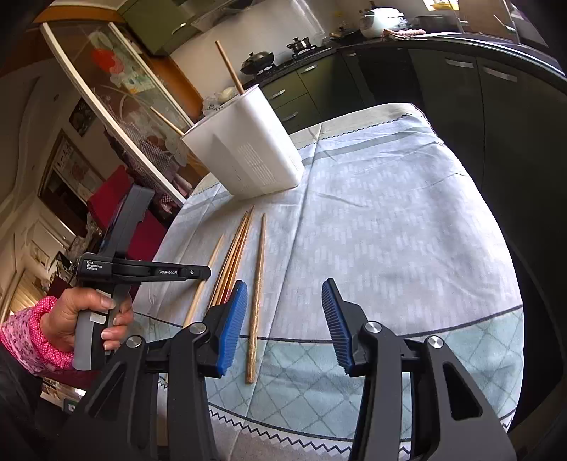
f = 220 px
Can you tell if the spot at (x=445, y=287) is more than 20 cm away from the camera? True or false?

false

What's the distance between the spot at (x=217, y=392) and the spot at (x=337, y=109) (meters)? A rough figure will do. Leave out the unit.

1.91

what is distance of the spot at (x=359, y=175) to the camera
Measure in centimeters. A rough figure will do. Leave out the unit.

27

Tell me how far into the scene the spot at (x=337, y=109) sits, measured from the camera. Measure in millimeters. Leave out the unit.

1561

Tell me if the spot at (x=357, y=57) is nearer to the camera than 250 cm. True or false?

true

